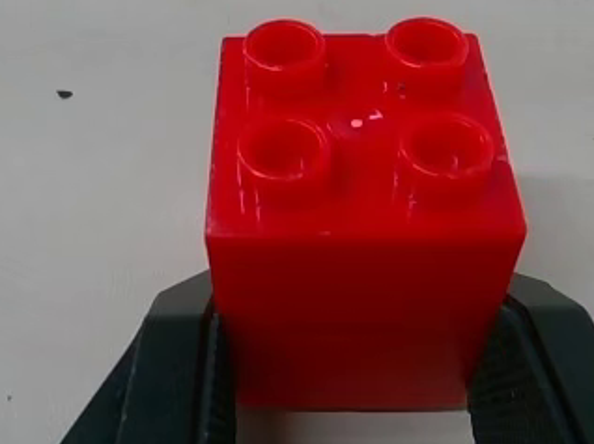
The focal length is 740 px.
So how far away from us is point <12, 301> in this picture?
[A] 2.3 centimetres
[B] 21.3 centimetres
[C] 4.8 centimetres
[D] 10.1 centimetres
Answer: D
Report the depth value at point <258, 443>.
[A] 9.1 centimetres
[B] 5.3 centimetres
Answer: A
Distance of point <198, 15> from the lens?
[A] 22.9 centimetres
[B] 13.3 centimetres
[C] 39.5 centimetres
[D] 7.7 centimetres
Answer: B
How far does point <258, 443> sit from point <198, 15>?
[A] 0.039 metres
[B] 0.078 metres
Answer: B
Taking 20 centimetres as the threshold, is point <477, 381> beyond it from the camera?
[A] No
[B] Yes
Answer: A
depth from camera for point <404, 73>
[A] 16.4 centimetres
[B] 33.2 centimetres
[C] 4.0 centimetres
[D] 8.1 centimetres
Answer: D
